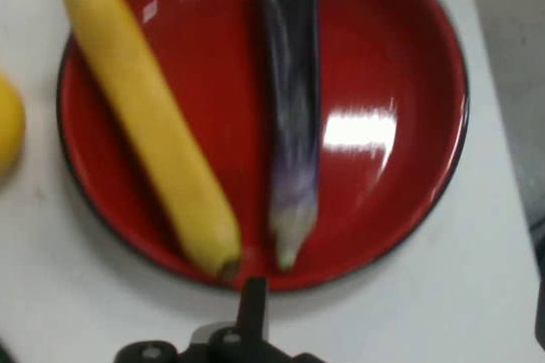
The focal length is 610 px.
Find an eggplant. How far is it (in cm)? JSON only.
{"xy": [293, 95], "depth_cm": 36.4}
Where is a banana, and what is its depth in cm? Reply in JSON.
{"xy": [149, 115], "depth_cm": 34.0}
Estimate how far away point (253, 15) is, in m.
0.41
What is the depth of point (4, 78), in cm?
35.9
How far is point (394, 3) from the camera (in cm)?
39.8
